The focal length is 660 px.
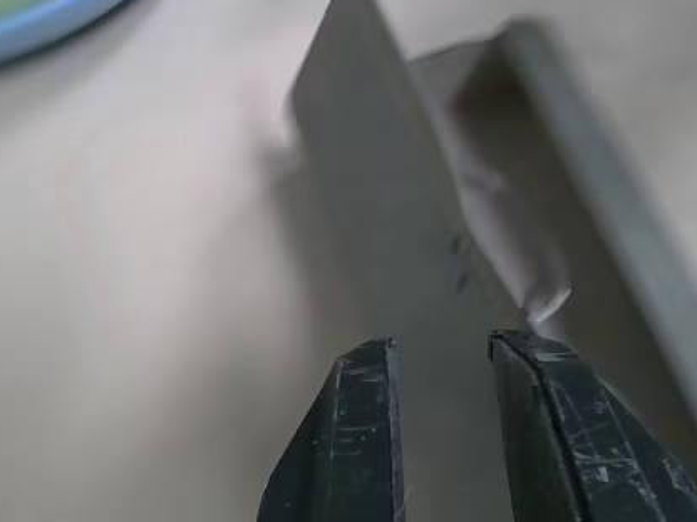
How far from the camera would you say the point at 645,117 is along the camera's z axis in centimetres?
17.3

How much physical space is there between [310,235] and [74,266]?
0.058 meters

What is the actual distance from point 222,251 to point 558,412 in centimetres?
10.9

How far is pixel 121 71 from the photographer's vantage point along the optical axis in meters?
0.186

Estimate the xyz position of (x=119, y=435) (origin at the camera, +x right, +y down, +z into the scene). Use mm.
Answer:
(-51, 39, 147)

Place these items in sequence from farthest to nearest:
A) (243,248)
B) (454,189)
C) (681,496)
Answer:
1. (243,248)
2. (454,189)
3. (681,496)

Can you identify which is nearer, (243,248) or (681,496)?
(681,496)

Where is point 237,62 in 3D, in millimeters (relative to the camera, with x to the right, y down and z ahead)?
(-31, -55, 188)

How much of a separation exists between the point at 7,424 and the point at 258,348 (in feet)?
0.191

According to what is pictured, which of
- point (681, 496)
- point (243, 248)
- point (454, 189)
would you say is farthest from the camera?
point (243, 248)

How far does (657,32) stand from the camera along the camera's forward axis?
0.187 metres

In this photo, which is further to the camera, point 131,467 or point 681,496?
point 131,467

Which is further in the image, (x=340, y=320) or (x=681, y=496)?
(x=340, y=320)

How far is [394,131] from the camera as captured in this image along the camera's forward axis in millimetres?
137

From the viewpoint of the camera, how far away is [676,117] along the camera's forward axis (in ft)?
0.571

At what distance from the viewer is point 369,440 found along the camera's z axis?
0.238 ft

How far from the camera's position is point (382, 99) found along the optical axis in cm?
13.9

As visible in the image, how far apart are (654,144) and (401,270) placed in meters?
0.083

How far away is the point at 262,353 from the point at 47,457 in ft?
0.170

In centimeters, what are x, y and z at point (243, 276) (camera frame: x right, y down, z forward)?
(-2.5, 0.4, 16.3)

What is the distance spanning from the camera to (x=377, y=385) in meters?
0.082

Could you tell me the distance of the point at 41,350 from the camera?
156mm

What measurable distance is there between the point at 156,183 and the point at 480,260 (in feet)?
0.305
